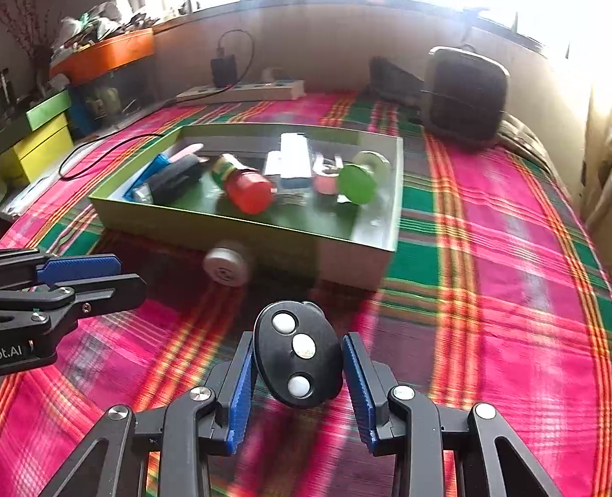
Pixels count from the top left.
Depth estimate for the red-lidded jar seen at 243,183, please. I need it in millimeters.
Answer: Roughly 190 mm.
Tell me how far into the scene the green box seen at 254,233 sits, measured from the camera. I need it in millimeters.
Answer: I'd estimate 155 mm.
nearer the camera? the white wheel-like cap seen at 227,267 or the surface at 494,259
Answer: The white wheel-like cap seen at 227,267 is the nearer one.
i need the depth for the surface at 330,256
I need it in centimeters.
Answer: Approximately 14.9 cm.
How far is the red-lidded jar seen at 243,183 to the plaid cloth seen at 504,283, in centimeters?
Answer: Approximately 19.8 cm.
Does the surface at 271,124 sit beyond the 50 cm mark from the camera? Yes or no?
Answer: No.
